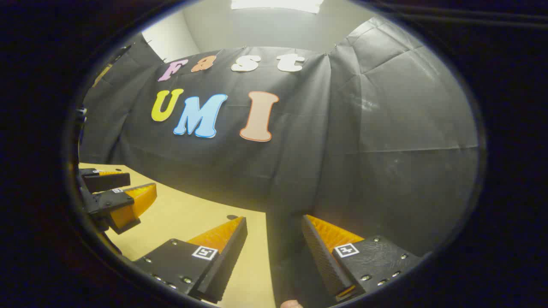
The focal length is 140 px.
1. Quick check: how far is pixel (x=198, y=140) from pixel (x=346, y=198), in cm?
About 76.2 cm.
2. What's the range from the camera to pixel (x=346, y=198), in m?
About 0.406 m.
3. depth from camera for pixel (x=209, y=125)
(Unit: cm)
About 67.6 cm.
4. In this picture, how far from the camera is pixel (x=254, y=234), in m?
About 0.368 m.
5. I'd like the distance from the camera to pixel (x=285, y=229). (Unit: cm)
About 53.2 cm.
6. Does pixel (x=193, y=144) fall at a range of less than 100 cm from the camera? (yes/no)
Yes.
